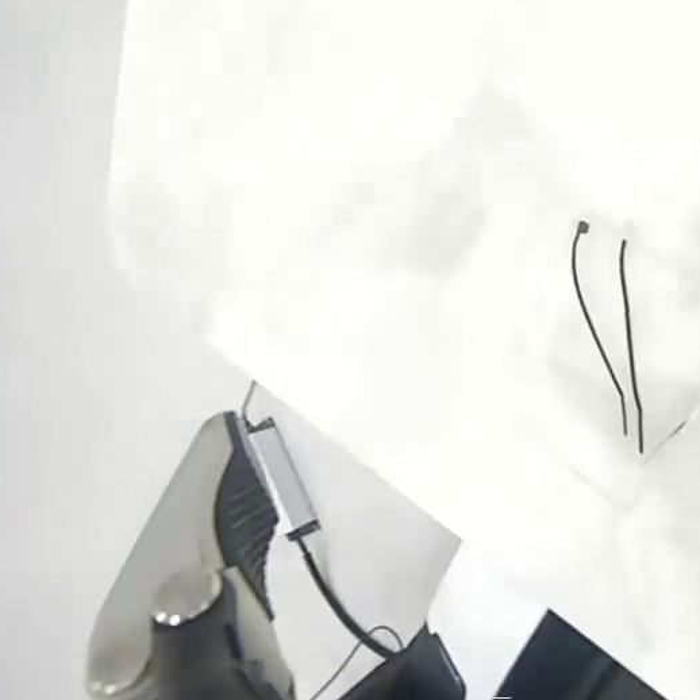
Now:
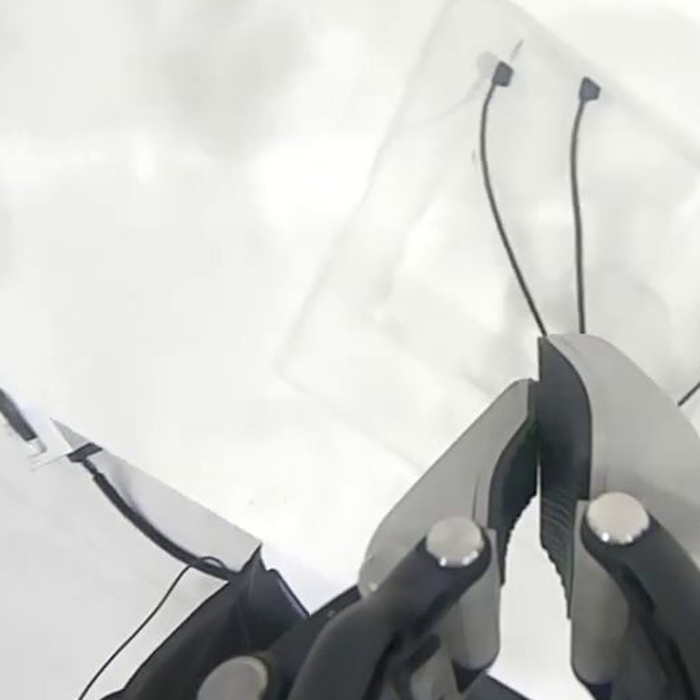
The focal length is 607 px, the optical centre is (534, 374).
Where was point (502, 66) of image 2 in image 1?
[582, 223]
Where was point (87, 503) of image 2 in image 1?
[294, 579]
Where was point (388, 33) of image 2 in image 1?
[522, 213]
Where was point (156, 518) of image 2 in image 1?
[343, 595]
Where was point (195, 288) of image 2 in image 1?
[411, 357]
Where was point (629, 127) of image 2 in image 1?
[650, 253]
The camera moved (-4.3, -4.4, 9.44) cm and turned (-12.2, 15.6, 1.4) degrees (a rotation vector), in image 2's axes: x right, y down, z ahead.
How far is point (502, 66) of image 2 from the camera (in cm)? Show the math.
In image 1: (582, 223)
Lens distortion: small
Corrected for the turn = (582, 223) rotated by (12.2, -15.6, -1.4) degrees = (406, 72)
Disparity in x = 406 - 502 = -96 px
Pixels from centre = 406 - 534 = -128 px
Depth = (focal length * move right - pixels from centre * move ahead) / disparity = (607 * (-4.3) - (-128) * 9.44) / (-96) = (-2610.1 - (-1208.32)) / (-96) = -1401.78 / (-96) = 14.6 cm
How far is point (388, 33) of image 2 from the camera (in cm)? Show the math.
In image 1: (522, 213)
Lens distortion: small
Corrected for the turn = (522, 213) rotated by (12.2, -15.6, -1.4) degrees = (336, 54)
Disparity in x = 336 - 388 = -52 px
Pixels from centre = 336 - 534 = -198 px
Depth = (focal length * move right - pixels from centre * move ahead) / disparity = (607 * (-4.3) - (-198) * 9.44) / (-52) = (-2610.1 - (-1869.12)) / (-52) = -740.98 / (-52) = 14.2 cm
